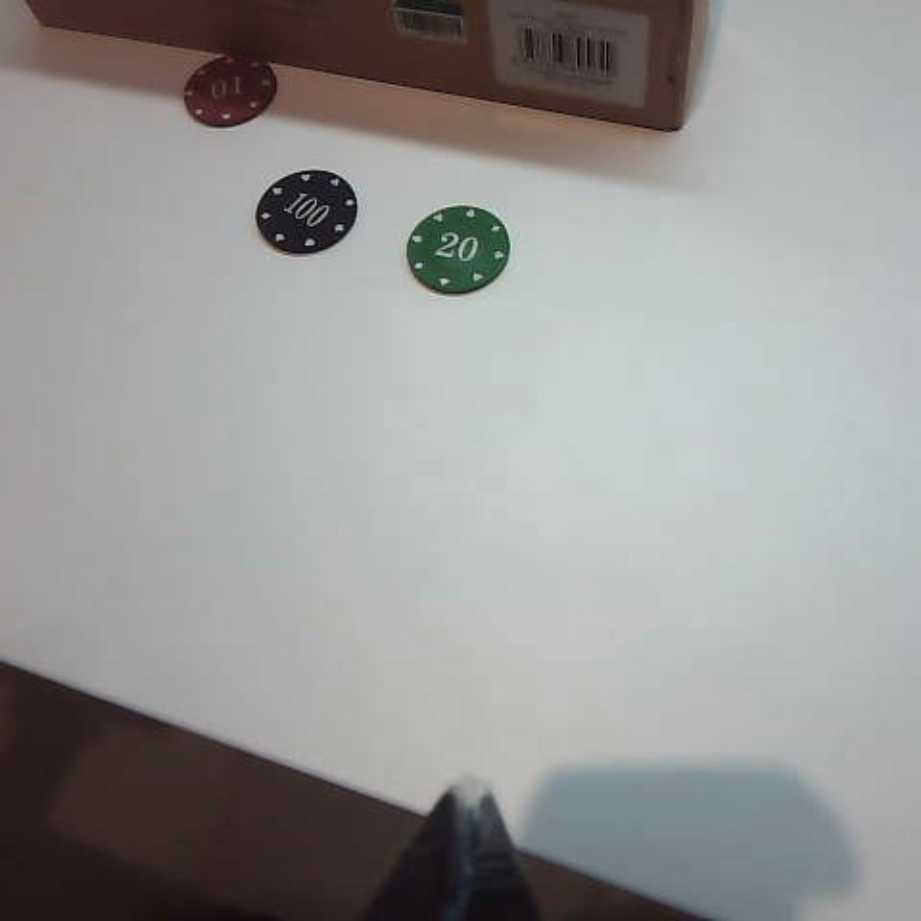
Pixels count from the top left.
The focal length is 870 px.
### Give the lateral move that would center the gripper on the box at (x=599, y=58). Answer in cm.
right by 2.2

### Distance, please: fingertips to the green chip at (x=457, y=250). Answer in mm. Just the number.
257

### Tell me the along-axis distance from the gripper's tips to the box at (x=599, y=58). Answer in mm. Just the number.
292

